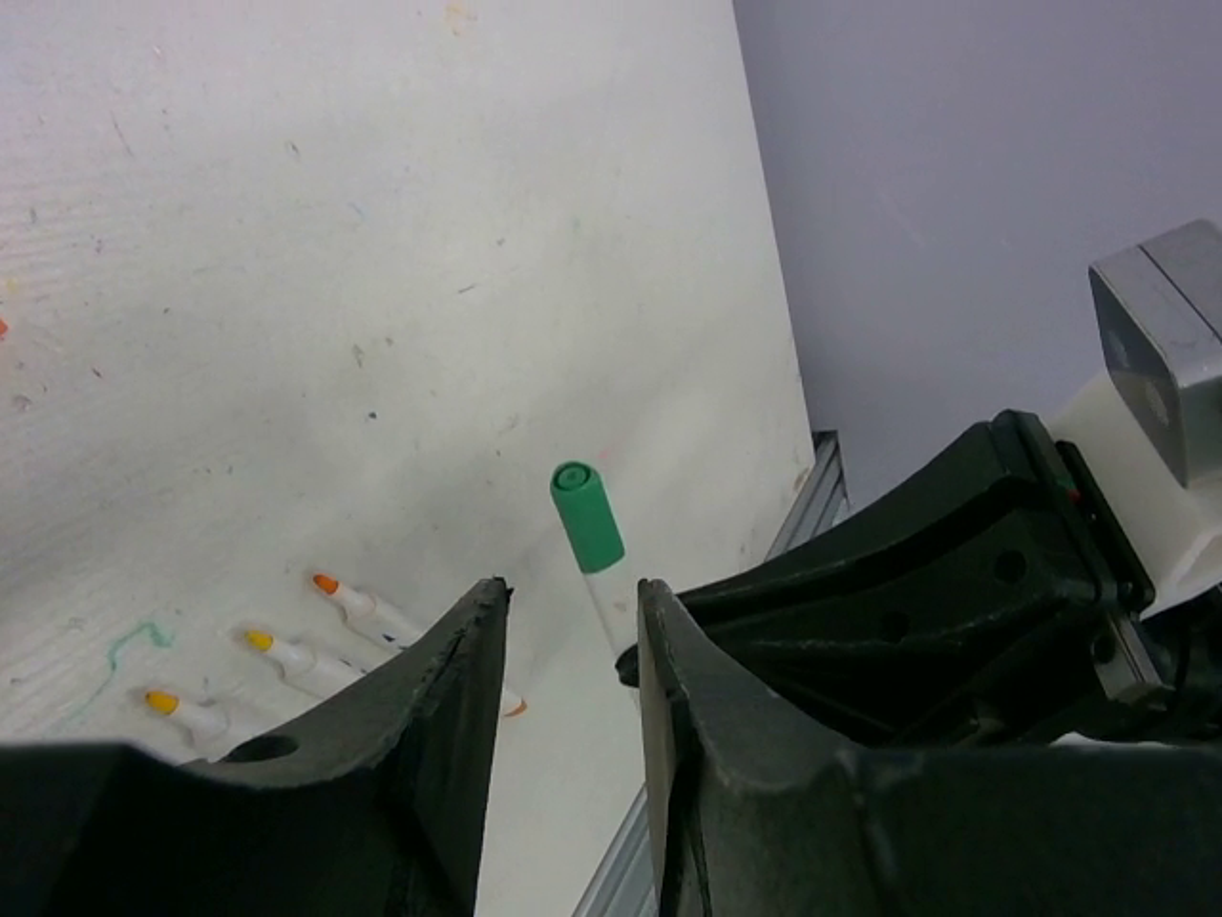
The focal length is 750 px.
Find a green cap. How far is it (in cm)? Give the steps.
Location: (579, 495)
Opposite edges: (563, 523), (610, 508)
Apparent span = sqrt((610 - 563)^2 + (523 - 508)^2) = 49 px
Actual span ≈ 1.2 cm
Distance from the camera = focal length * actual span / apparent span = 750 * 1.2 / 49 = 18.4 cm
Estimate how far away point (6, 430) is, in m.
0.161
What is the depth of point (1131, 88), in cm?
52.4
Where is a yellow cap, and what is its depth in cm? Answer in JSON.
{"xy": [163, 702], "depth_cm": 18.4}
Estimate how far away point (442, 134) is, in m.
0.284
